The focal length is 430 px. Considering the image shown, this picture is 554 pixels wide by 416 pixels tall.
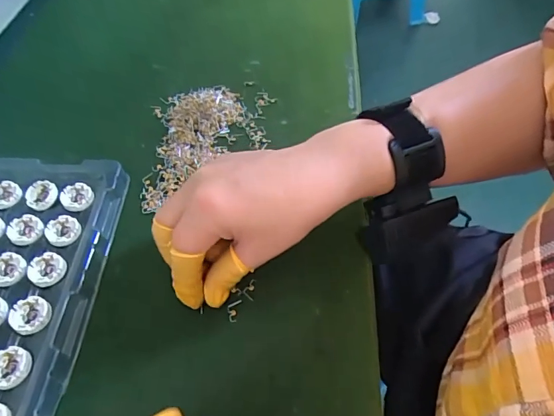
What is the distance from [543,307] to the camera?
178 mm

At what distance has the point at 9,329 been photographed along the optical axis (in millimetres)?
260

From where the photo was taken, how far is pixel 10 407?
23.6cm

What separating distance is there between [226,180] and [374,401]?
0.151 meters

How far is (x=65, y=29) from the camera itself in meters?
0.507

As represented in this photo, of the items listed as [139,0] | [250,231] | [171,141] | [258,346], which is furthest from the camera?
[139,0]

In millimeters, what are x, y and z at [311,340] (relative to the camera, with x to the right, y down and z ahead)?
(22, 82, 264)

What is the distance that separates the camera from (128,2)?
0.496m

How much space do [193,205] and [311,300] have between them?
10.5 centimetres

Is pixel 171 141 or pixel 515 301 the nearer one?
pixel 515 301

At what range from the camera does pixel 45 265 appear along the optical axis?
0.942ft

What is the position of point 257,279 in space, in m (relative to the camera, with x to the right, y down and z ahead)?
(-0.013, 0.048, 0.286)

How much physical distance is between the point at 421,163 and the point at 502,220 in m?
0.289

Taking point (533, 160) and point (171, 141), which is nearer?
point (533, 160)

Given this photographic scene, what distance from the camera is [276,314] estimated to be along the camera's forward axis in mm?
276

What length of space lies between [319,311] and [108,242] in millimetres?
154

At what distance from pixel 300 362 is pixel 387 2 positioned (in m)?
1.854

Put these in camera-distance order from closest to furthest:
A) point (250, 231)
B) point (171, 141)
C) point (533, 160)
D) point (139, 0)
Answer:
point (250, 231) < point (533, 160) < point (171, 141) < point (139, 0)

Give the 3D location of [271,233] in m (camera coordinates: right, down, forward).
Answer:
(-0.003, 0.014, 0.238)

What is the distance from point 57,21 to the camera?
1.700 ft

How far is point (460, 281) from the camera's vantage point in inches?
15.01

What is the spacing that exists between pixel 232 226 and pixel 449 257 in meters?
0.286

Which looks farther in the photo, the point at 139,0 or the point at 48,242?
the point at 139,0
